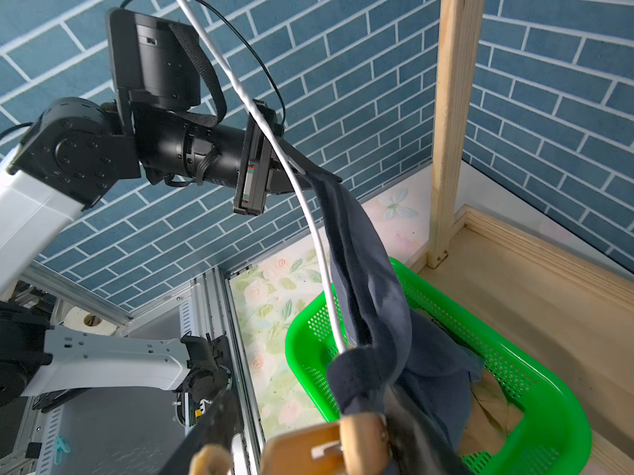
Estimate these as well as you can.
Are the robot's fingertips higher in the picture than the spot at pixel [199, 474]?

Yes.

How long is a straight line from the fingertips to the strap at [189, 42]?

Around 24.6 centimeters to the strap at [189, 42].

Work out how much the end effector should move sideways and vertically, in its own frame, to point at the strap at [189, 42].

To line the gripper up with the strap at [189, 42] in its own frame, it should move 9.0 centimeters to the left and 12.8 centimeters up.

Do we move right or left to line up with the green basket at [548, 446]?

The answer is right.

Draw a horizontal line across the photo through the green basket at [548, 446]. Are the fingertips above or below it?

The fingertips appear above the green basket at [548, 446] in the photo.

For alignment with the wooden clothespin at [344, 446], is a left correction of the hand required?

No

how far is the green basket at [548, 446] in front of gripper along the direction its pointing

13.7 centimeters ahead.

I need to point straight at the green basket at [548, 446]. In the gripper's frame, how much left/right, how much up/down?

It's 31.1 centimeters to the right and 27.5 centimeters down.

